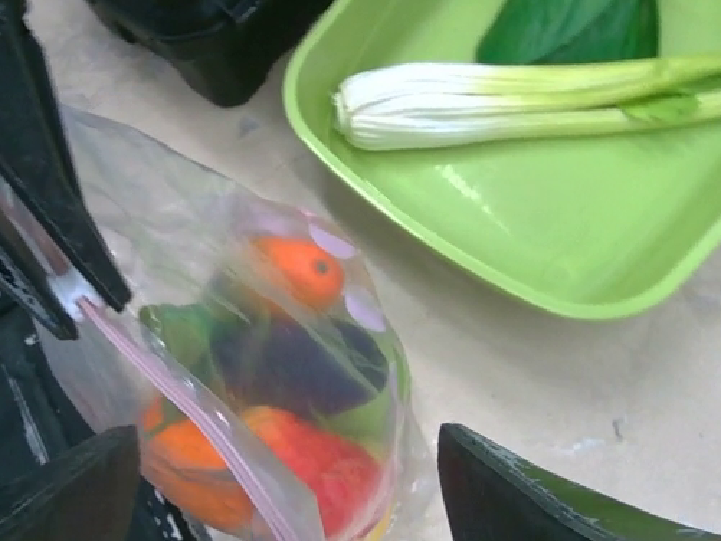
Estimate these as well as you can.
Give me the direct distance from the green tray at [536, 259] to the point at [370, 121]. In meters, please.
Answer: 0.148 meters
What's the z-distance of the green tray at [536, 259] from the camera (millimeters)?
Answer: 442 millimeters
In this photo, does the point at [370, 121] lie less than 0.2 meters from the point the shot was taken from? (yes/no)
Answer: no
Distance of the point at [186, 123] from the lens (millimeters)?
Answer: 503 millimeters
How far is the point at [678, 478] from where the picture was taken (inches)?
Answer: 15.5 inches
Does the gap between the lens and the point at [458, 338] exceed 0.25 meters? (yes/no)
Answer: yes
